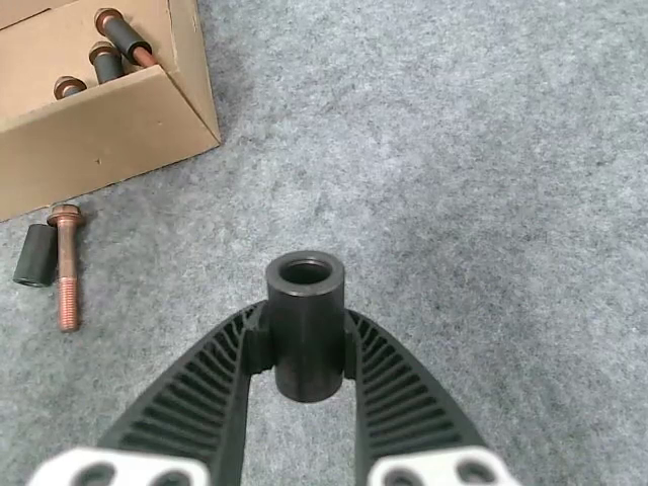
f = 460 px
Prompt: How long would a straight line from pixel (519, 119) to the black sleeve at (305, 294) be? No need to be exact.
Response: 20 cm

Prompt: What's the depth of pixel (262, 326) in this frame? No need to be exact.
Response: 11 cm

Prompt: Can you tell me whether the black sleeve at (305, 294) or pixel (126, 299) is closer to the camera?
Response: the black sleeve at (305, 294)

